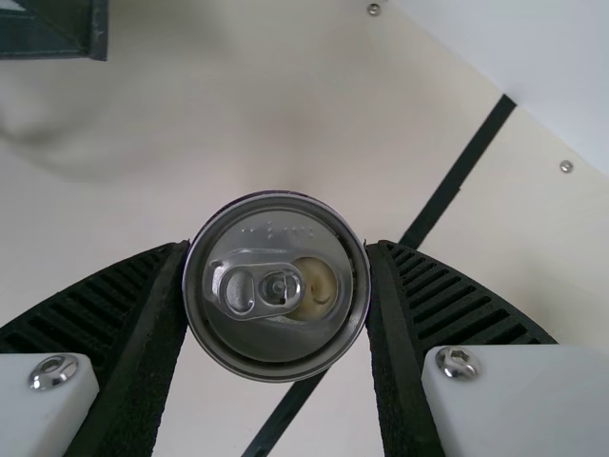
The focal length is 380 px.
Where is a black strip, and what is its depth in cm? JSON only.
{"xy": [479, 143], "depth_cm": 37.6}
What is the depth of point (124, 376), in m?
0.069
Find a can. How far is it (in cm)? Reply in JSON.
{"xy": [276, 281], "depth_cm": 10.5}
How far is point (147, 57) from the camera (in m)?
0.347
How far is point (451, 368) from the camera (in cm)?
6.2
